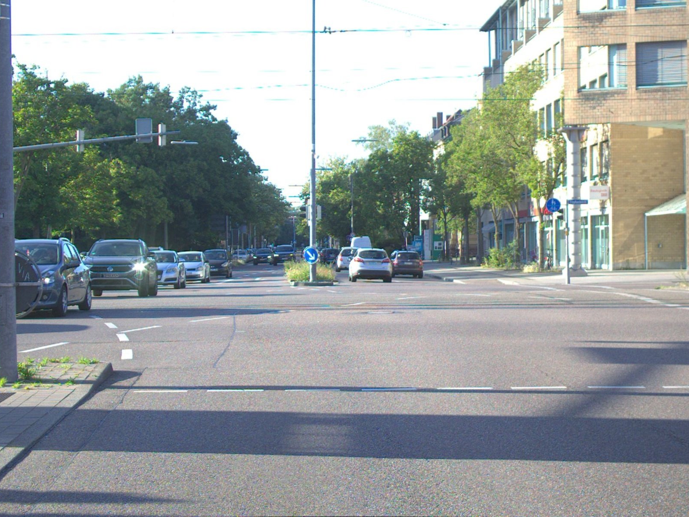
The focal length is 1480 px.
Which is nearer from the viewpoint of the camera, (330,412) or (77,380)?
(330,412)

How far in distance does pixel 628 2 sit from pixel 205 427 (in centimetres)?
5834

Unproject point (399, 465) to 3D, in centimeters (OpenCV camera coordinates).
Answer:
(35, 132, 948)

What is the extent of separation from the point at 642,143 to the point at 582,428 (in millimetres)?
67182

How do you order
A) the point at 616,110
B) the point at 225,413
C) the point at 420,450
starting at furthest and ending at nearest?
the point at 616,110 → the point at 225,413 → the point at 420,450

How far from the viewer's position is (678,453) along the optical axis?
10.0m

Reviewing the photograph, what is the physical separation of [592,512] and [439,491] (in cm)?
99

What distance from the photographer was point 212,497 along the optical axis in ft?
27.7

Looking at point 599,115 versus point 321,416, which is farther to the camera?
point 599,115

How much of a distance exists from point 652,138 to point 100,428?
68.0m

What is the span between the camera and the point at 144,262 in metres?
38.3

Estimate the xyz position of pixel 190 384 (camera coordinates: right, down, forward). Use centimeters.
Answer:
(-150, 122, 1436)

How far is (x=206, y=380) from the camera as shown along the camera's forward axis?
580 inches

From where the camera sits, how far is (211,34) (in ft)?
97.8

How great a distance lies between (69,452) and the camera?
10075 millimetres

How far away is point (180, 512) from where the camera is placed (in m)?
8.02

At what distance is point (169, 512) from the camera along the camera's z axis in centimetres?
802

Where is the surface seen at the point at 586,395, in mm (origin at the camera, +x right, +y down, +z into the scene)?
(2162, 1220, 13220)

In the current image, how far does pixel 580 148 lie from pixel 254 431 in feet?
218

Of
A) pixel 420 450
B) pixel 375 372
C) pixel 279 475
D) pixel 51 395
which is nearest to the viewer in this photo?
pixel 279 475

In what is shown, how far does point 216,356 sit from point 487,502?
373 inches

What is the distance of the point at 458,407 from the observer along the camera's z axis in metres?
12.5

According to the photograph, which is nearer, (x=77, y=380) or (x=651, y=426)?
(x=651, y=426)
